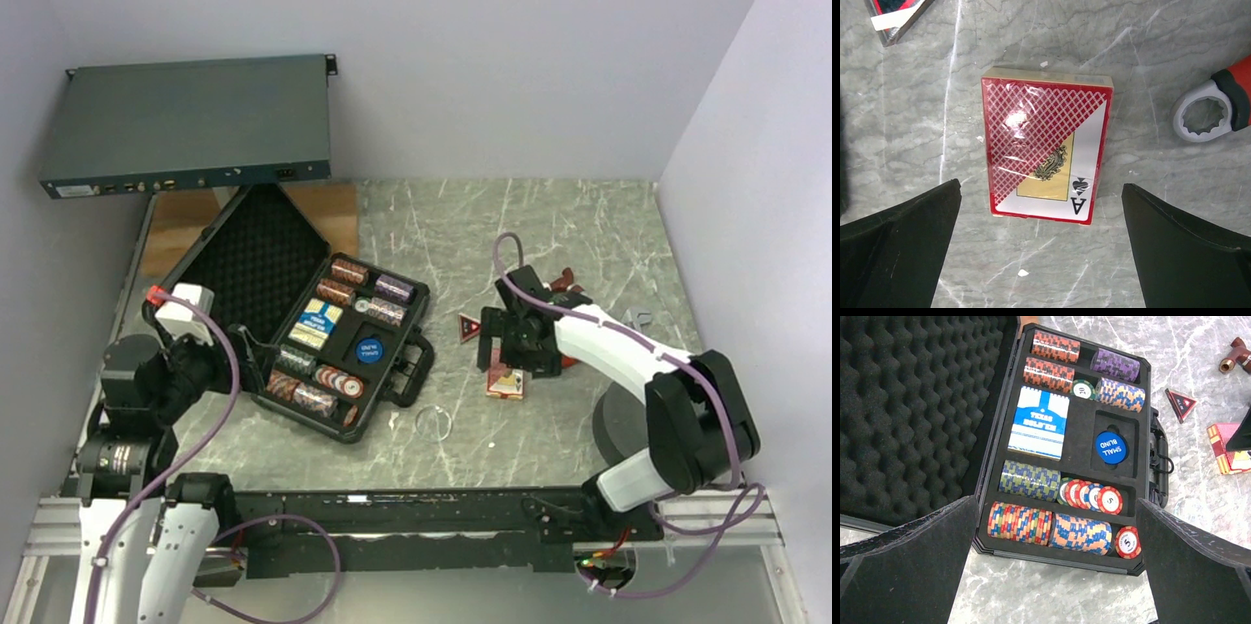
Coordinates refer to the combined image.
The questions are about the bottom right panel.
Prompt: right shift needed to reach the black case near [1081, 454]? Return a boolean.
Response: true

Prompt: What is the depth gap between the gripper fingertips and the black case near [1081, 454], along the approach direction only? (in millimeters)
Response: 163 mm

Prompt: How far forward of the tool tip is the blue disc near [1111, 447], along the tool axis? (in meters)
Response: 0.196 m

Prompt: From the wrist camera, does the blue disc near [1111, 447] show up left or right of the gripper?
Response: right

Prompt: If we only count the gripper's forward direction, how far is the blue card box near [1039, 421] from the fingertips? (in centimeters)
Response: 18.7 cm

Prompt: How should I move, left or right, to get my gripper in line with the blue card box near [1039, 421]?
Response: left

